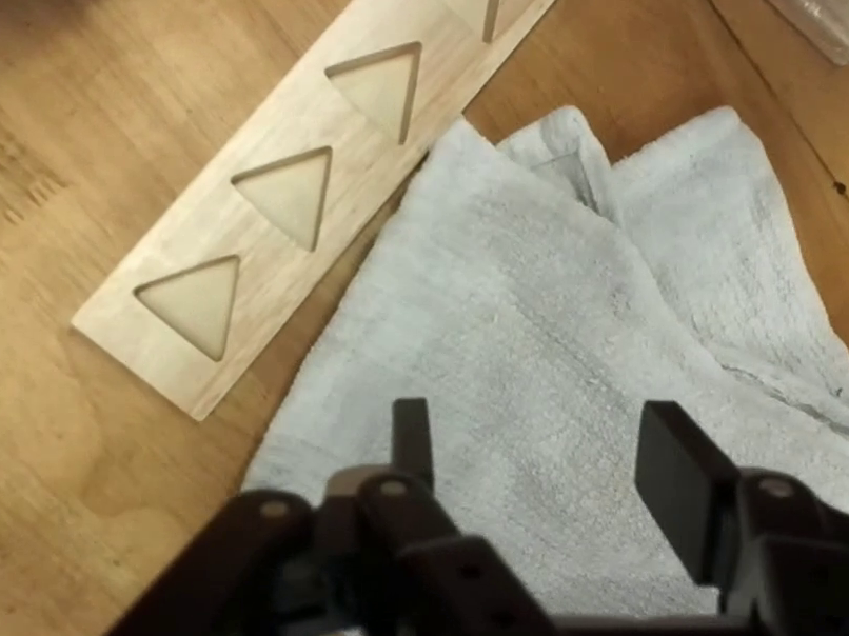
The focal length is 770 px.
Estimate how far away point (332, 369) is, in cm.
25.8
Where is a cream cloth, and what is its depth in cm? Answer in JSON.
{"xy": [522, 326], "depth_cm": 29.1}
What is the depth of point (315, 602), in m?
0.115
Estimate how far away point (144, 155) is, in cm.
25.9
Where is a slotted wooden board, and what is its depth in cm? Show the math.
Pixel: (353, 170)
Endpoints: (271, 92), (391, 194)
Apparent span = sqrt((391 - 271)^2 + (194 - 92)^2) = 157 px
True span: about 5.2 cm
Depth = focal length * true span / apparent span = 770 * 5.2 / 157 = 25.5 cm
